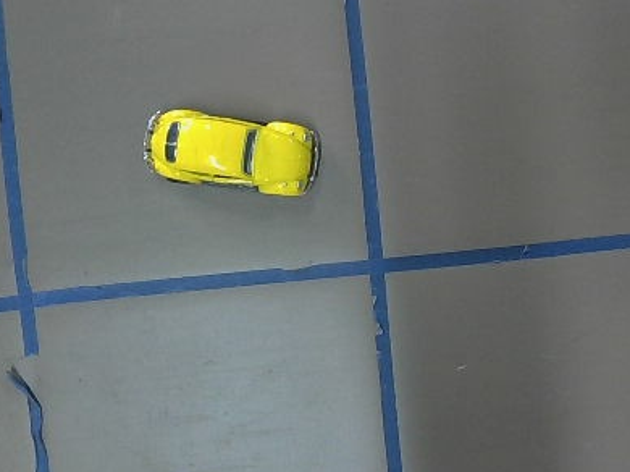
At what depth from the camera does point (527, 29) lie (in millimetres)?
495

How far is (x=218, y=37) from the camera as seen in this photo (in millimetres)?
510

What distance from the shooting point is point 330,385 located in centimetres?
51.2

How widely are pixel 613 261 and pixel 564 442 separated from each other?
128 mm

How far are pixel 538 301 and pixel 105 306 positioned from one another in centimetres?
29.5

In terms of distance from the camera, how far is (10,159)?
0.521 meters

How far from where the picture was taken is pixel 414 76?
50.1 cm

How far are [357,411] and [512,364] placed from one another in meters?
0.110

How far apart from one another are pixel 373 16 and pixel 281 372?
0.249m

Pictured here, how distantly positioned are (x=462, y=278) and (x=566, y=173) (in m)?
0.100

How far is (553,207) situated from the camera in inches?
19.59

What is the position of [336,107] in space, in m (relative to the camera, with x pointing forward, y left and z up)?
(0.506, -0.015, 0.087)

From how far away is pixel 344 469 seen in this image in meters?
0.513

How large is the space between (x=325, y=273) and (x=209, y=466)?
15.5 centimetres

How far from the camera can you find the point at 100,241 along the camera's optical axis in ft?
1.704

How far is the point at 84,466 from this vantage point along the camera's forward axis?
1.722 feet

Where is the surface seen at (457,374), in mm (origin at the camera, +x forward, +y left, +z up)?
(505, -98, -94)

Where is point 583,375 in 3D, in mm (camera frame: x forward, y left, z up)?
(500, -183, -95)
